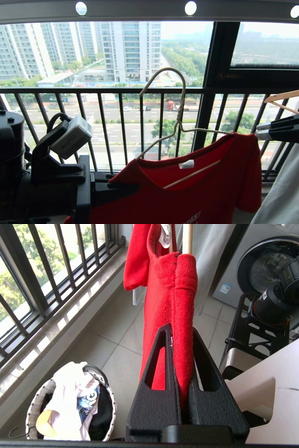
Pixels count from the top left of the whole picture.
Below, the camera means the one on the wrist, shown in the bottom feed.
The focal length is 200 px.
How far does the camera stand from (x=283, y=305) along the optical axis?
47.9cm

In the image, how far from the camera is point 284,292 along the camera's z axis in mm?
452

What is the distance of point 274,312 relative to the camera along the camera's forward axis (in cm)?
51.1

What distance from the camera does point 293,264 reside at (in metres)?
0.427
